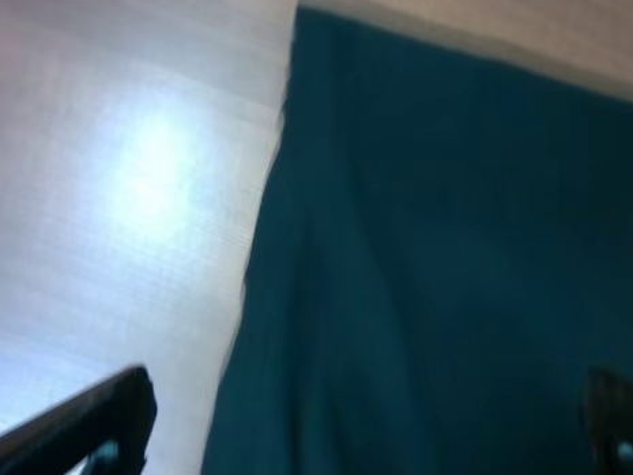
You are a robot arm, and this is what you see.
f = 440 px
<question>How far should the hand move laterally to line up with the black garment seen at (523, 230) (cm)? Answer in a sentence.</question>
<answer>Centering the tool tip on the black garment seen at (523, 230) calls for a sideways translation of 10.5 centimetres right.</answer>
<question>how much further does the gripper need to advance to be level with the black garment seen at (523, 230)
(Unit: cm) Answer in a sentence.</question>
<answer>Along where the gripper points, the separation between its tips and the black garment seen at (523, 230) is 20.1 centimetres.</answer>
